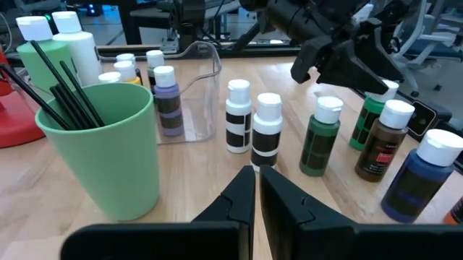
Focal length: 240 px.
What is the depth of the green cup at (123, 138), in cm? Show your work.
Physical span ≈ 8.2 cm
Endpoints: (74, 174), (155, 116)
Apparent span = √((155 − 74)² + (174 − 116)²) = 100 px
Depth = focal length × physical span / apparent span = 240 × 8.2 / 100 = 19.7 cm
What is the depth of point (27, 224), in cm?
23.6
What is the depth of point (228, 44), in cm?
70.2
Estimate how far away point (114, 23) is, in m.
4.238
